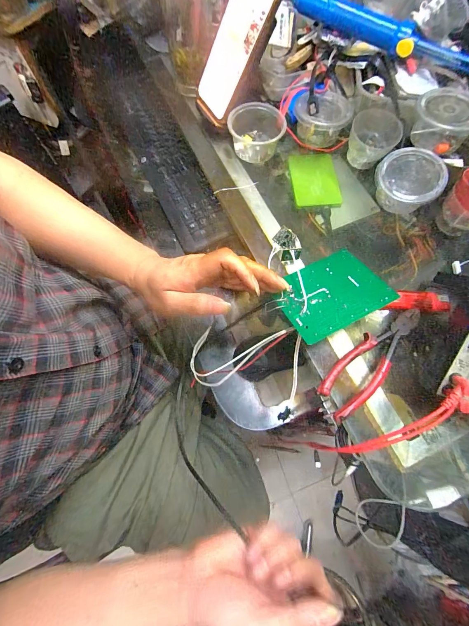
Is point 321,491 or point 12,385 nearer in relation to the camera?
point 12,385

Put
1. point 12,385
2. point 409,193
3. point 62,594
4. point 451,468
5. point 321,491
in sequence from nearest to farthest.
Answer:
point 12,385 < point 62,594 < point 409,193 < point 451,468 < point 321,491

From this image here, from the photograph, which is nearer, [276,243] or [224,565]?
[224,565]

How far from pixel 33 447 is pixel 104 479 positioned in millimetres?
184

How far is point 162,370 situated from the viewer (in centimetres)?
49.9

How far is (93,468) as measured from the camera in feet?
1.419

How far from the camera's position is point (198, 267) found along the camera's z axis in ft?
0.963

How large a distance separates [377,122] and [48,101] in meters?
0.707

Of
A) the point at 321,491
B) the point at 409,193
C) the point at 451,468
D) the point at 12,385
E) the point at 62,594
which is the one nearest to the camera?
the point at 12,385

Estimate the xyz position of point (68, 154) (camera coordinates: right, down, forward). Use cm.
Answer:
(-45.2, -42.9, 78.1)

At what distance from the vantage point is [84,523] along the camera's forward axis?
409 mm

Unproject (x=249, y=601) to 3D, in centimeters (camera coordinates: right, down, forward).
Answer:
(1.3, 25.1, 25.0)

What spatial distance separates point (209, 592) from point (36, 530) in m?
0.293

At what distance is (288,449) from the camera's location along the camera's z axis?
1038mm

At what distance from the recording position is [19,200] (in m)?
0.327

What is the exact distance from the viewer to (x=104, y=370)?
352 mm

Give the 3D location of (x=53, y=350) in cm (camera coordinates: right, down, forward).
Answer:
(-17.6, 3.6, 27.9)

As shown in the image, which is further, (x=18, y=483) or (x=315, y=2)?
(x=315, y=2)

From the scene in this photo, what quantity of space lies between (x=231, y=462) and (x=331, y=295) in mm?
399

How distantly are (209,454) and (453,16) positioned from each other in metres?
0.726

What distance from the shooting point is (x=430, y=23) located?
365 mm

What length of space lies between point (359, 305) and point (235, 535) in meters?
0.274

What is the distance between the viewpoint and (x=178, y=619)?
0.255 meters
